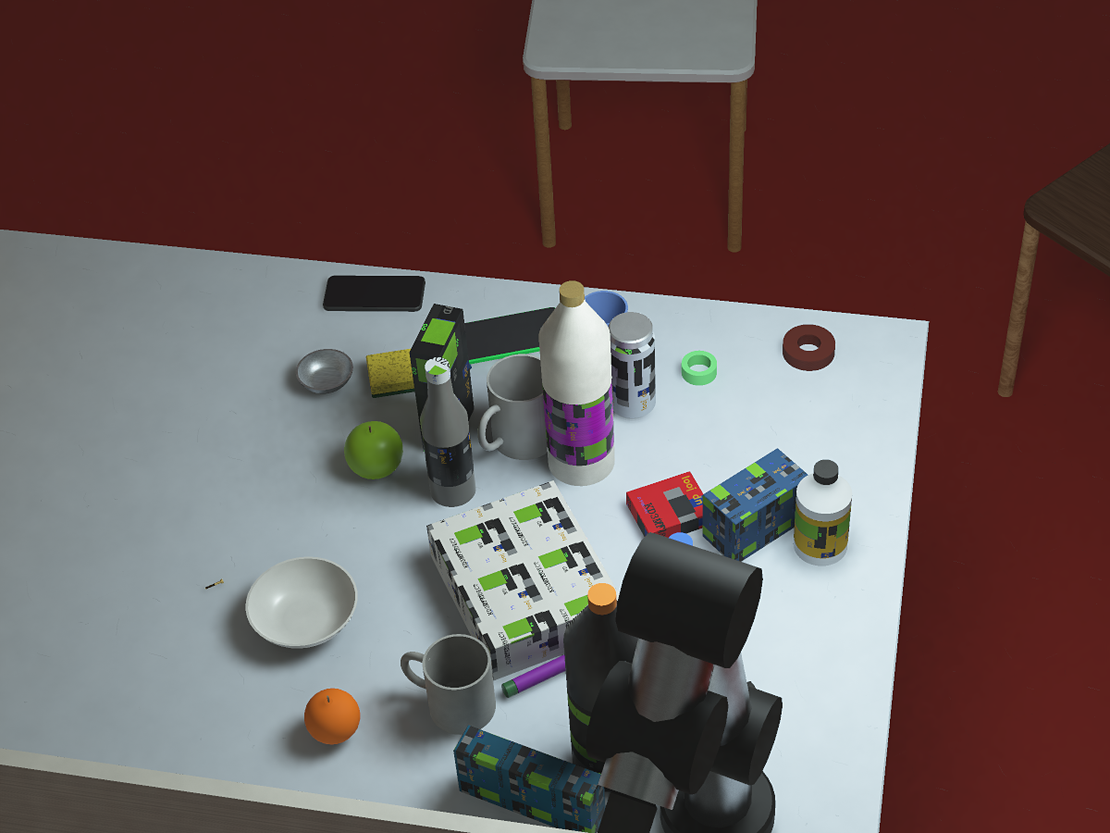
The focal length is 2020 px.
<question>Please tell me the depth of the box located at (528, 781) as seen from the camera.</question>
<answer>about 2.24 m</answer>
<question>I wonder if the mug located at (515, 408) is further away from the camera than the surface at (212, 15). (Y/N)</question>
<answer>N</answer>
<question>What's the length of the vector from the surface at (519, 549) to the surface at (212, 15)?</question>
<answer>about 2.65 m</answer>
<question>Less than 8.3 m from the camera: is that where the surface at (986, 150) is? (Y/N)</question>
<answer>Y</answer>
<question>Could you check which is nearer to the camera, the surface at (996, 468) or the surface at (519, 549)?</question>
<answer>the surface at (519, 549)</answer>
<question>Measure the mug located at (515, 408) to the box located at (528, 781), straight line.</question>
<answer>about 0.55 m</answer>
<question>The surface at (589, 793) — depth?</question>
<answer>about 2.21 m</answer>
